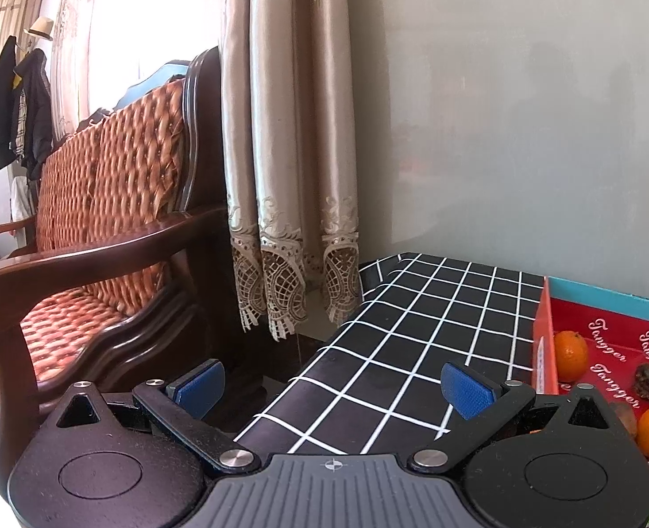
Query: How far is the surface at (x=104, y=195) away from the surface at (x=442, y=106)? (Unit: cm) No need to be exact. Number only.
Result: 80
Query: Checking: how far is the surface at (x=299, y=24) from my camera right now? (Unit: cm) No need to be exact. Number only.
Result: 40
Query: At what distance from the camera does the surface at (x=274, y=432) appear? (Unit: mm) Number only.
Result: 196
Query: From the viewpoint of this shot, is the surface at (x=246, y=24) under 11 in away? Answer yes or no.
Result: No.
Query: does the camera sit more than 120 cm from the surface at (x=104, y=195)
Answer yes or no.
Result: No.
